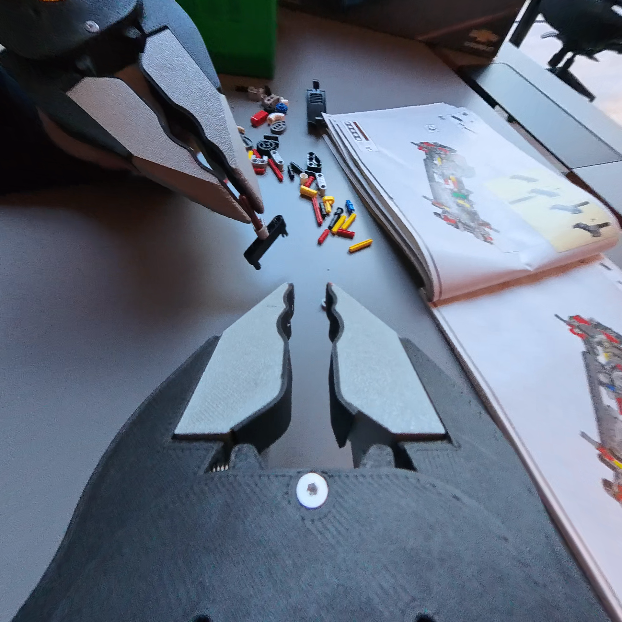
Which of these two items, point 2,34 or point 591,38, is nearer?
point 2,34

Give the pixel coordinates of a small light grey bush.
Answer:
(323, 304)

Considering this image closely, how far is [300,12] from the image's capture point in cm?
45.5

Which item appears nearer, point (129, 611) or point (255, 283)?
point (129, 611)

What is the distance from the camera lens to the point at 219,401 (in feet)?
0.233

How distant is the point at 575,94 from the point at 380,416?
2.072 feet

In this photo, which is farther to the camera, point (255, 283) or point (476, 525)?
point (255, 283)

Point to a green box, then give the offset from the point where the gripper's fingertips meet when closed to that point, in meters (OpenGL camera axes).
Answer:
(235, 33), offset (-0.087, 0.308, -0.150)

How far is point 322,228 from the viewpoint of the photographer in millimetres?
237

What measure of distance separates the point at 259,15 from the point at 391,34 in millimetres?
290

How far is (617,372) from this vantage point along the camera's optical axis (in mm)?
190

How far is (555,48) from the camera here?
79.85 inches

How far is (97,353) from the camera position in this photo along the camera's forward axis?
0.559ft

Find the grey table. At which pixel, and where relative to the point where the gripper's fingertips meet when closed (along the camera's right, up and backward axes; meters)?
[101, 303], offset (-0.150, -0.008, -0.034)

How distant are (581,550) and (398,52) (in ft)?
1.992

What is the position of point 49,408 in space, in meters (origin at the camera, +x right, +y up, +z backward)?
(-0.154, -0.057, -0.154)

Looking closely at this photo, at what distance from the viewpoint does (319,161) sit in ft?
0.884

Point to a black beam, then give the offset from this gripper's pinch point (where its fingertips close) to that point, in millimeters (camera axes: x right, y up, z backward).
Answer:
(266,240), offset (-29, 33, -21)

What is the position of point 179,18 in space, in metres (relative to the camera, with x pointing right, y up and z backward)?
(-0.070, 0.157, -0.140)

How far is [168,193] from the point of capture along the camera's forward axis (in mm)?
240

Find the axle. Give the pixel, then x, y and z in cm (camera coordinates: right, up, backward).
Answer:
(250, 212), at (-3.6, 5.9, -15.5)

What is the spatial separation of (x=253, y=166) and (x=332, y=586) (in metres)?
0.293

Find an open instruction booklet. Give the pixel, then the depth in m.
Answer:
(471, 201), 0.248 m
